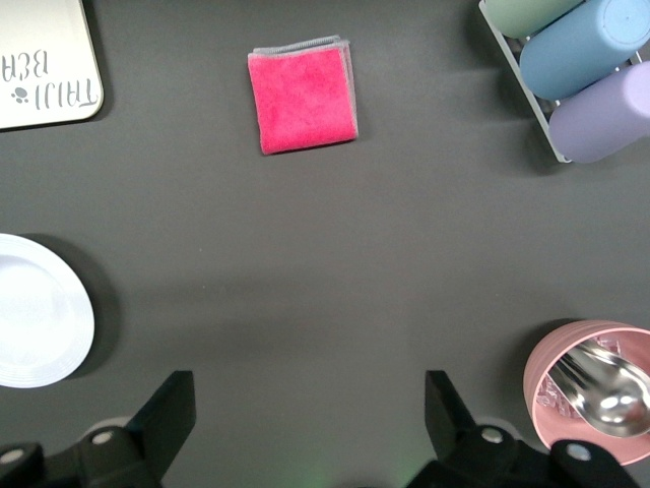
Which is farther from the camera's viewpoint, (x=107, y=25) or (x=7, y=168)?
(x=7, y=168)

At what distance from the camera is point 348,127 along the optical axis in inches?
18.78

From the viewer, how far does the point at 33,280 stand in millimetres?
533

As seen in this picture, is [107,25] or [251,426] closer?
[107,25]

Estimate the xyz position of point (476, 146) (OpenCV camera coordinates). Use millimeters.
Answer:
(190, -126, 500)

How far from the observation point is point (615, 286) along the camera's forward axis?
0.540m

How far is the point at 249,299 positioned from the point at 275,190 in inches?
6.15

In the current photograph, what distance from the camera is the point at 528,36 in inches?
16.30

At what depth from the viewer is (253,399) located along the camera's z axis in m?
0.583

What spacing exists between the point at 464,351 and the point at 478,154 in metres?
0.276

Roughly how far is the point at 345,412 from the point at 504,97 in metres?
0.486

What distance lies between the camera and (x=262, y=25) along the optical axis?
0.470 m

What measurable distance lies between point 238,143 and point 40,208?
0.283 meters

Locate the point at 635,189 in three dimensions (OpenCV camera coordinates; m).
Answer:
(0.403, -0.073, 0.511)

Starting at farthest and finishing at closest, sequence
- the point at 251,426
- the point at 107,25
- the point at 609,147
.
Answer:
the point at 251,426 > the point at 107,25 > the point at 609,147

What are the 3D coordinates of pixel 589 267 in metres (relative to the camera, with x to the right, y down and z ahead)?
(0.358, 0.031, 0.534)

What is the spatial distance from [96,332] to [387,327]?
0.417m

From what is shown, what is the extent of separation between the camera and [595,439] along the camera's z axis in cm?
51.9

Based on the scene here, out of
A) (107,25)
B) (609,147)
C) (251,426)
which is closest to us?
(609,147)

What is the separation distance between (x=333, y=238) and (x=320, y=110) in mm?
164

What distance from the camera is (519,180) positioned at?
1.670ft

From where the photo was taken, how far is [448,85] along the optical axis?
1.589 ft
